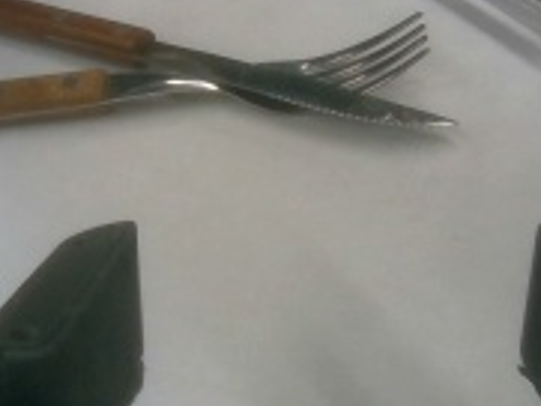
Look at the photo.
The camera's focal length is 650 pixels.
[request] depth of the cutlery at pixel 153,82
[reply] 21.6 cm.
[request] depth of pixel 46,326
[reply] 7.1 cm.
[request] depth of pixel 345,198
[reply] 19.1 cm.
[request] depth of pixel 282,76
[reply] 21.1 cm.
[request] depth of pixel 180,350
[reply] 17.1 cm.
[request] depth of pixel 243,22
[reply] 23.9 cm.
